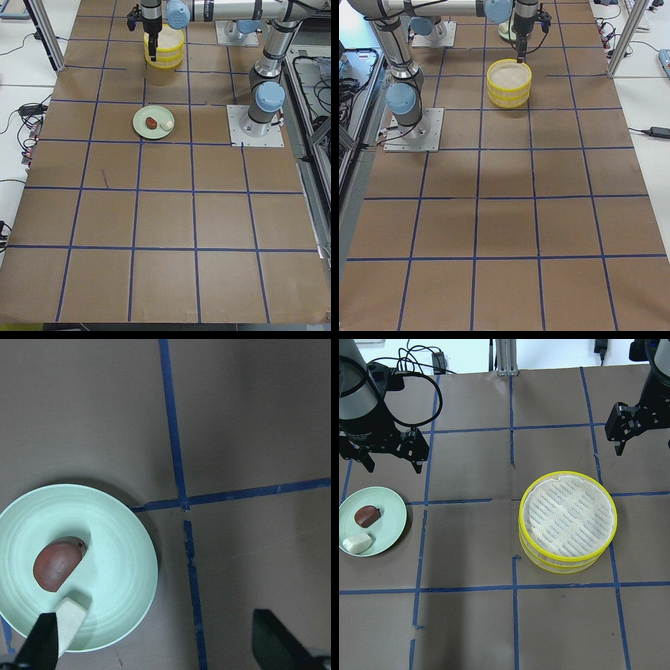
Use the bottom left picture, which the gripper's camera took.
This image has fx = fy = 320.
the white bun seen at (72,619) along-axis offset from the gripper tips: 21.4 centimeters
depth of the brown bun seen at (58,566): 35.4 centimeters
